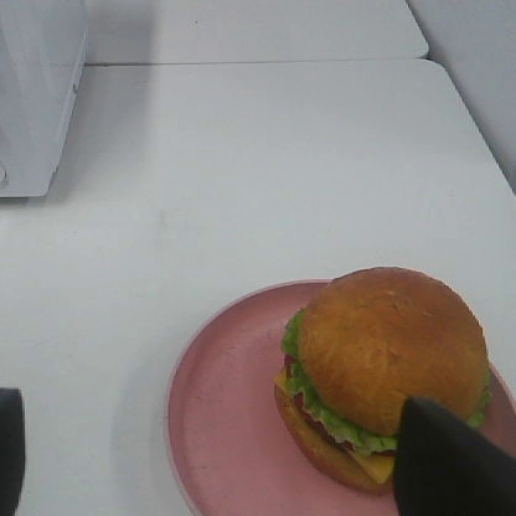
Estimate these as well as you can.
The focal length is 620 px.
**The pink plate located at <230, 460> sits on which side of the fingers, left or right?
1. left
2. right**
2

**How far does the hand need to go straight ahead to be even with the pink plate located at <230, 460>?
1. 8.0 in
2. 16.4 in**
1

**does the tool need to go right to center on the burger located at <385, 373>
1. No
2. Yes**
2

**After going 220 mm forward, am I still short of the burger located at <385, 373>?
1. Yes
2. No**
2

